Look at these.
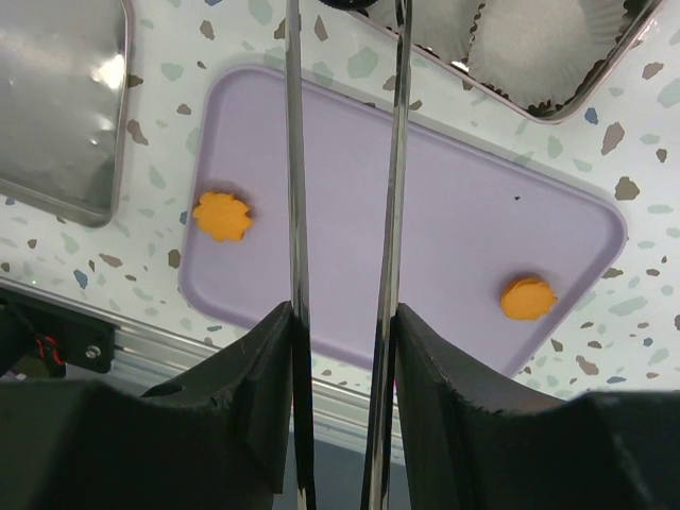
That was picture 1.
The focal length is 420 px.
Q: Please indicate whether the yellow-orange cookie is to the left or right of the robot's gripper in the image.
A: Left
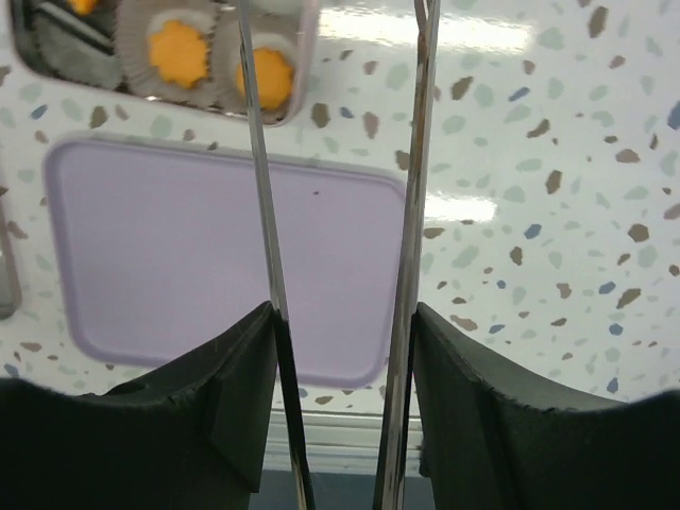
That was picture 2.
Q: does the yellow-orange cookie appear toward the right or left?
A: Left
